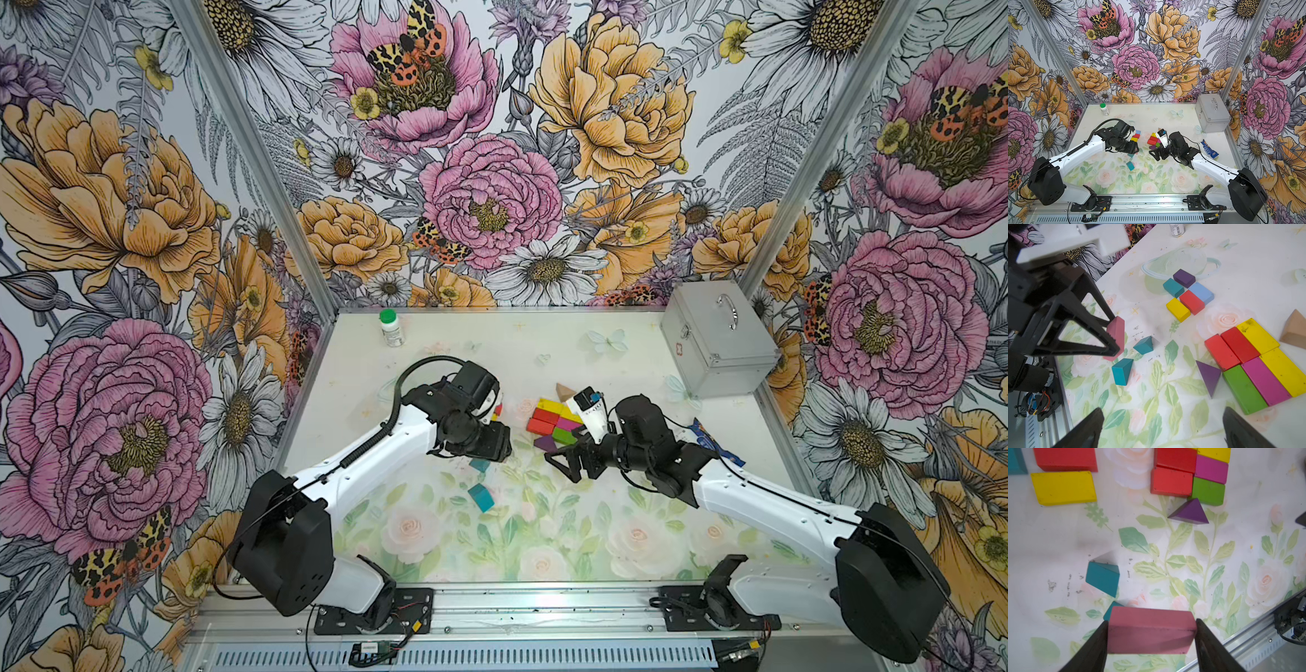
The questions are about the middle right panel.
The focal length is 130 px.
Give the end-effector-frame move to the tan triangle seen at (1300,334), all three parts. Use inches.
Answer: Right by 7.5 inches, up by 0.7 inches and forward by 3.9 inches.
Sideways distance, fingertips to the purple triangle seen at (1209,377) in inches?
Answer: Right by 2.8 inches.
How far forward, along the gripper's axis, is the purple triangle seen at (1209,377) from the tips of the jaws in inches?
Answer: Roughly 3.4 inches.
